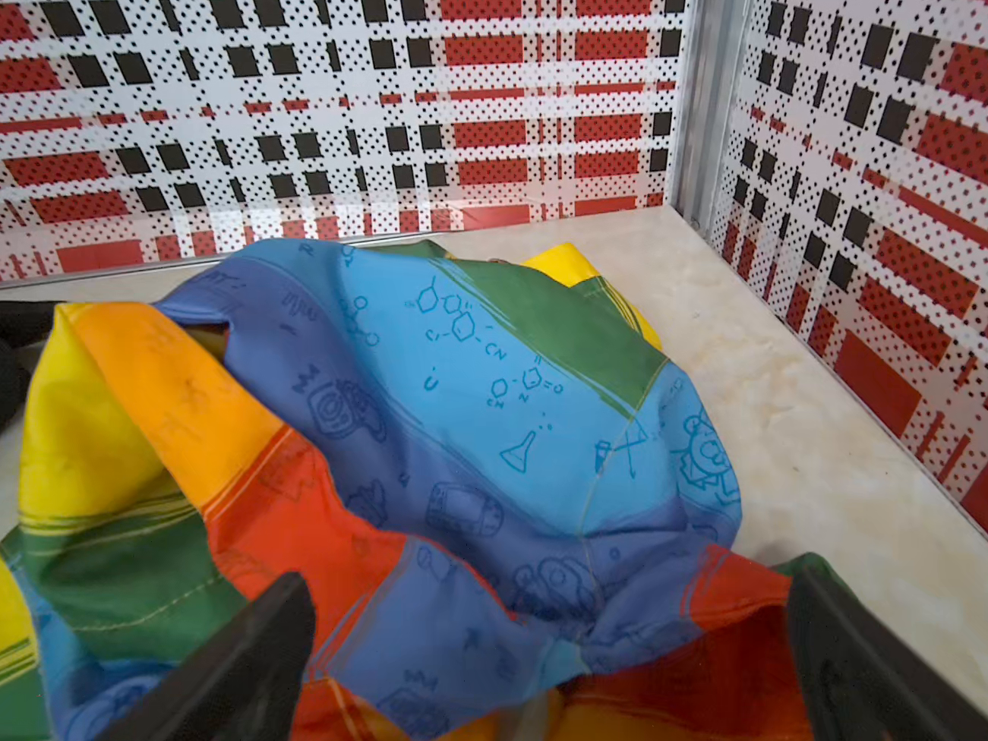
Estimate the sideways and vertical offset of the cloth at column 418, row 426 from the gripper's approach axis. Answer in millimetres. It's 51mm to the left and 39mm down in the gripper's frame.
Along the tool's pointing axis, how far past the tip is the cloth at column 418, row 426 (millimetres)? About 99mm.
